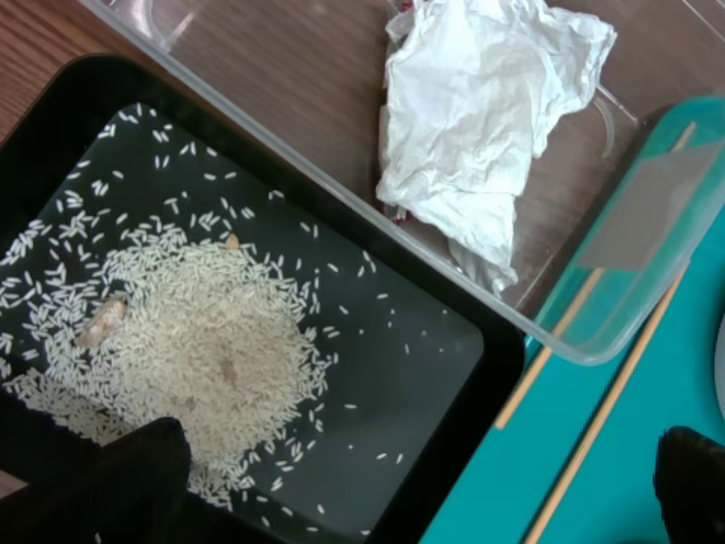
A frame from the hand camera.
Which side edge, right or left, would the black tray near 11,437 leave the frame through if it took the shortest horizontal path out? left
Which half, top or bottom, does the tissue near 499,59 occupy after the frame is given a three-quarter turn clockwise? top
